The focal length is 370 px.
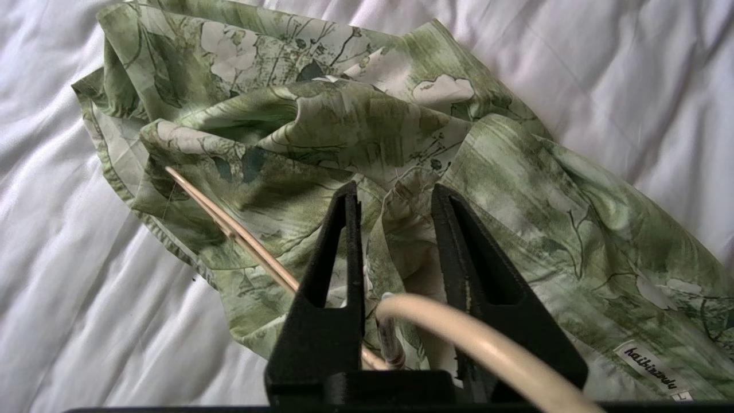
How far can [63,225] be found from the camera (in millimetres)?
319

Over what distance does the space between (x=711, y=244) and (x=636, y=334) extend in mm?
102

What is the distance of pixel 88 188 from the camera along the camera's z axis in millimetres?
315

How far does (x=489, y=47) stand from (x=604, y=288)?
19.4cm

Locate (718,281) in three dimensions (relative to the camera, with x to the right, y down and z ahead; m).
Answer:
(0.246, 0.052, 0.253)

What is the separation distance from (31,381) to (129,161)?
229mm

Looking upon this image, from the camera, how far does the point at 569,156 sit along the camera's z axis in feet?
0.833

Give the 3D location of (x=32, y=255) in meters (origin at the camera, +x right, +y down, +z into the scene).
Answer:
(-0.299, 0.043, 0.323)

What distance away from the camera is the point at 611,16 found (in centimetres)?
27.1

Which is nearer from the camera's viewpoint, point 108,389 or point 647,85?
point 647,85

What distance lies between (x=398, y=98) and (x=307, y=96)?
6.7 centimetres

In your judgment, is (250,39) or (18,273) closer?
(250,39)

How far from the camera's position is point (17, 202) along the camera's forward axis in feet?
1.059

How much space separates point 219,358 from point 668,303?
0.346 metres

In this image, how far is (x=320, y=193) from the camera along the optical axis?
0.874 ft

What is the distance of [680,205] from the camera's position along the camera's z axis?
0.270m

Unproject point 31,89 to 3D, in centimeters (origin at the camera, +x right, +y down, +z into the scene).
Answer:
(-29.4, -10.3, 31.7)

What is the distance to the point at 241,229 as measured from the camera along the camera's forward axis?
265 millimetres

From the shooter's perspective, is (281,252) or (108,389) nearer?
(281,252)

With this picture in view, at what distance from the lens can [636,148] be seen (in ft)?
0.896

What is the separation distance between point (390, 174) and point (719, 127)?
247mm
